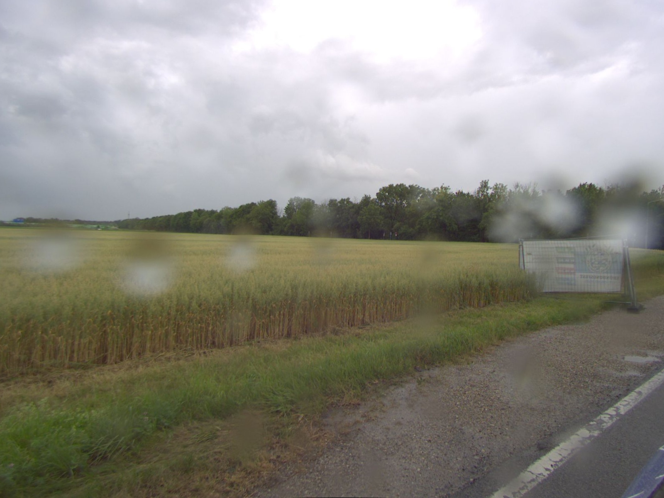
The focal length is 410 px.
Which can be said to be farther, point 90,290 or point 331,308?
point 331,308

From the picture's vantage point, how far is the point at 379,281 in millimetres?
9453

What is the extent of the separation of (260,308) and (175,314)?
1.38m

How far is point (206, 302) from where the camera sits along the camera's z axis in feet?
22.2

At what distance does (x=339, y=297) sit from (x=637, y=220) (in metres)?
79.1

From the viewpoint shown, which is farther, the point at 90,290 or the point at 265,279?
the point at 265,279

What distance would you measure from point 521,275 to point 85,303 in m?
11.6

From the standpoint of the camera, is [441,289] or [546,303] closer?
[441,289]

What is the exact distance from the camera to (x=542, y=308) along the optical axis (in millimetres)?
10070

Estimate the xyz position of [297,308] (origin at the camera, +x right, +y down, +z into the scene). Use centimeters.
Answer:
(-64, 107, 772)

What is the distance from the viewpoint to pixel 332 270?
977 cm

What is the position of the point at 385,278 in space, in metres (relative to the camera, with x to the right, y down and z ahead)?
(1.27, 0.68, 9.72)

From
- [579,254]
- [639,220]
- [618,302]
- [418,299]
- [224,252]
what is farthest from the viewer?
[639,220]

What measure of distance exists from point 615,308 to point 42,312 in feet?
44.6

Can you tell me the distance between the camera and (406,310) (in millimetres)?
9627

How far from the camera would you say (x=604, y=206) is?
2830 inches

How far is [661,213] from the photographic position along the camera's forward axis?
67.0 meters

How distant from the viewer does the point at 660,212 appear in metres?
68.9

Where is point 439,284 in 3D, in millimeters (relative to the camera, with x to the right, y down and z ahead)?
(2711, 874, 10324)

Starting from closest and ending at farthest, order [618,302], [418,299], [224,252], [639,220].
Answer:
1. [418,299]
2. [618,302]
3. [224,252]
4. [639,220]

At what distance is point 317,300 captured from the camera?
26.8ft

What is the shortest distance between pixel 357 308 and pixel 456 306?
9.96 ft

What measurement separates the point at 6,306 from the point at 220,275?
3.64 metres
